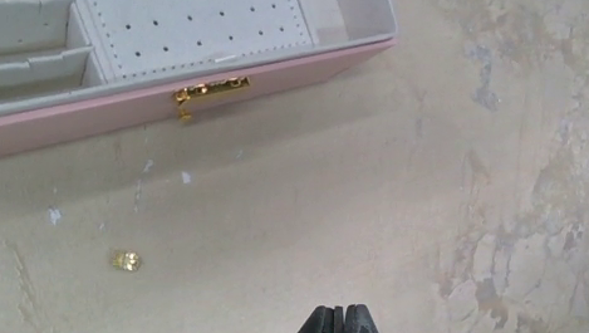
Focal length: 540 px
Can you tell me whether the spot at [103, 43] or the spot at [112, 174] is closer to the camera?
The spot at [103, 43]
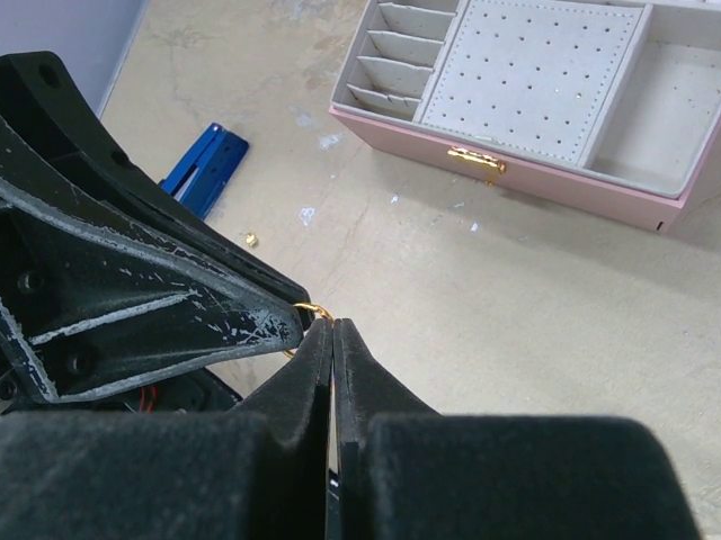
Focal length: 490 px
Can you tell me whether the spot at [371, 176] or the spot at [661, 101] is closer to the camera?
The spot at [661, 101]
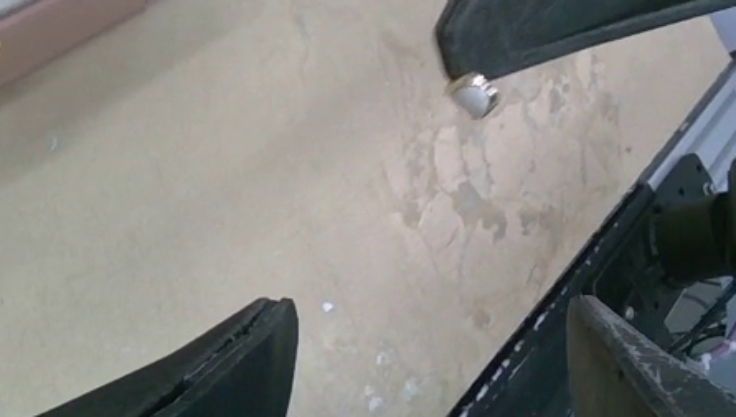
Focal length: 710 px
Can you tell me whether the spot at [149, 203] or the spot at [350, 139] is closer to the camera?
The spot at [149, 203]
